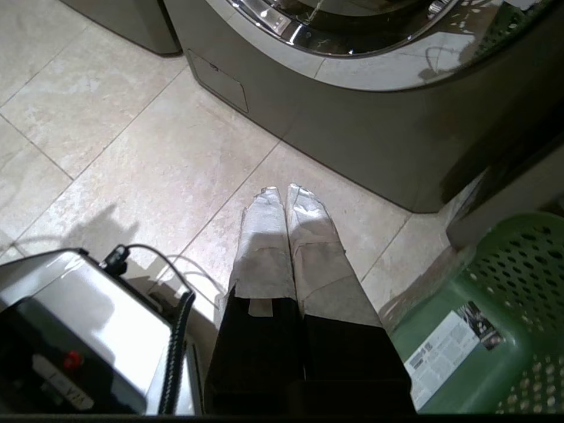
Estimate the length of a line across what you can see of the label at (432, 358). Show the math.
Real size ≈ 7.5 cm
Opposite edges: (419, 346), (450, 374)
Size in pixels = √((450 − 419)² + (374 − 346)²) = 42 px
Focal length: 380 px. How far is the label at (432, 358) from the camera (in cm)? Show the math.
Depth = focal length × real size / size in pixels = 380 × 7.5 / 42 = 67.9 cm
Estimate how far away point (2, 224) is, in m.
0.923
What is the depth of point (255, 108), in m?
0.843
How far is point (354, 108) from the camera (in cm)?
61.7
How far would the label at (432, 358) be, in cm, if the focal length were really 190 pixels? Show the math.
Depth = focal length × real size / size in pixels = 190 × 7.5 / 42 = 33.9 cm
